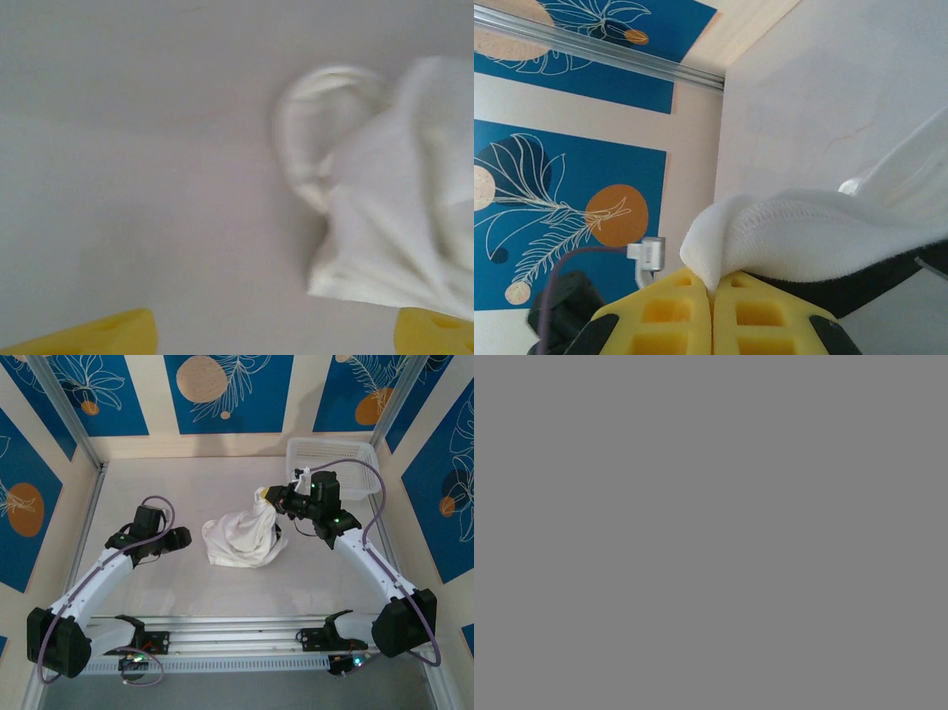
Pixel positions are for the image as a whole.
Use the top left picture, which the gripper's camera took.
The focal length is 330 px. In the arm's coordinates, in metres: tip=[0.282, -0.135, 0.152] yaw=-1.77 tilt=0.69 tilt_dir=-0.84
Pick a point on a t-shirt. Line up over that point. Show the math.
T-shirt: pixel (421, 211)
Where the gripper would land: (185, 275)
Gap right in the image ≈ 0.139 m
Gap up in the image ≈ 0.038 m
Image right, in the arm's axes = (cos(yaw), sin(yaw)) = (cos(-1.77), sin(-1.77)) = (-0.198, -0.980)
Image up, in the arm's axes = (-sin(yaw), cos(yaw)) = (0.980, -0.198)
Move = gap right × image right + gap up × image up = 0.139 × (-0.198, -0.980) + 0.038 × (0.980, -0.198) = (0.010, -0.144) m
Target = tip + move = (0.282, -0.135) + (0.010, -0.144) = (0.292, -0.279) m
Length of the move = √(0.010² + (-0.144)²) = 0.144 m
Lined up before moving (within 0.02 m)? 0.144 ≥ 0.02, so no
